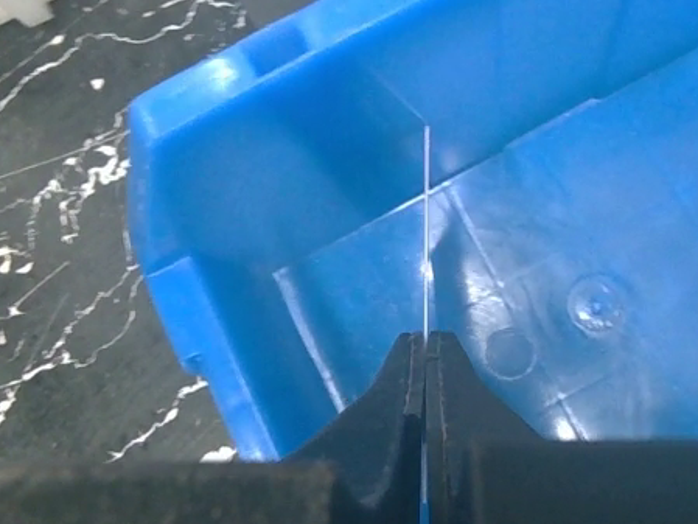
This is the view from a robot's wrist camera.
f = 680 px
**How far is the thin card @ (x=426, y=223) to the blue bin @ (x=647, y=237), in centimeters? Number only.**
7.4

**Find which of the thin card @ (x=426, y=223) and pixel (x=30, y=16) lies farther from the camera.**
pixel (x=30, y=16)

**Which of the two, pixel (x=44, y=419) or the blue bin @ (x=647, y=237), is further from the camera?**
pixel (x=44, y=419)

**Pixel (x=62, y=120) is how far from the camera, in centimeters? Number only.**
27.6

**Compare pixel (x=482, y=277) with pixel (x=566, y=17): which one is closer to the camera?**
pixel (x=566, y=17)

